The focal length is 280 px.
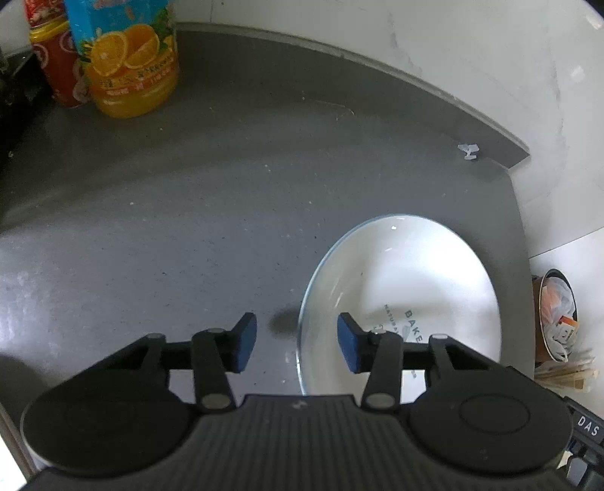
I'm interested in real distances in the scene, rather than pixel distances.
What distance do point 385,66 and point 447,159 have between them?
124 millimetres

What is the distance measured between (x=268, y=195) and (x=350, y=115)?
0.13 m

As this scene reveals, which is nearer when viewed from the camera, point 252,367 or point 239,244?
point 252,367

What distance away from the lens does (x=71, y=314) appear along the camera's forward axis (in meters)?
0.14

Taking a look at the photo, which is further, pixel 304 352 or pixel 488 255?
pixel 488 255

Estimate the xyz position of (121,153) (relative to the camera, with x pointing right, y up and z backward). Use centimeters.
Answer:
(-14.1, 8.1, -18.3)

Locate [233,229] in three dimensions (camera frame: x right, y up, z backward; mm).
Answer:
(-44, 17, -189)

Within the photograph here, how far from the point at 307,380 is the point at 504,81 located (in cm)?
34.2

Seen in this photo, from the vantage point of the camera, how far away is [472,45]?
173 millimetres

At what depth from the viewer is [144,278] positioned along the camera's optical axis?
0.16 metres

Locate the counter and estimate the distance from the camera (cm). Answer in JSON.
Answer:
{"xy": [189, 227], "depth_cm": 18.2}

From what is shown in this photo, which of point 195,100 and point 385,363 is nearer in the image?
point 385,363

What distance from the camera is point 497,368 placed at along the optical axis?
0.214 feet

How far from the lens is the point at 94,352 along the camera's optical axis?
141mm

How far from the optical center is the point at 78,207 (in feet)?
0.53

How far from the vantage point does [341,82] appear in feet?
0.77

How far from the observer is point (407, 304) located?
199 mm

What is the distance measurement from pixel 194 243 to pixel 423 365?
0.504 ft
